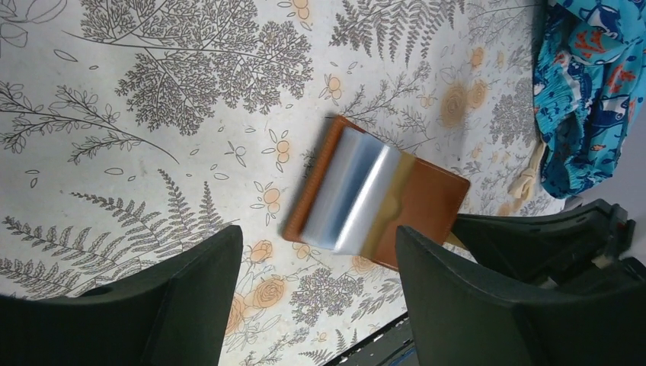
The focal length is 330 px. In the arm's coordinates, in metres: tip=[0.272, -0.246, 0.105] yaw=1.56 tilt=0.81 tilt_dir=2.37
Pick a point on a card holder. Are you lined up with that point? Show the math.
Card holder: pixel (426, 191)
Where the gripper would land, going straight down: (239, 177)
Error right in the picture ≈ 0.159 m
Error up in the picture ≈ -0.032 m
Picture right, in the arm's axes = (cos(yaw), sin(yaw)) = (cos(1.56), sin(1.56)) = (0.011, 1.000)
Picture up, in the arm's axes = (-sin(yaw), cos(yaw)) = (-1.000, 0.011)
Move = error right × picture right + error up × picture up = 0.159 × (0.011, 1.000) + (-0.032) × (-1.000, 0.011) = (0.034, 0.159) m
Target = tip + move = (0.272, -0.246) + (0.034, 0.159) = (0.306, -0.087) m
Length of the move = √(0.034² + 0.159²) = 0.163 m
Lined up (within 0.02 m)? 0.163 ≥ 0.02, so no
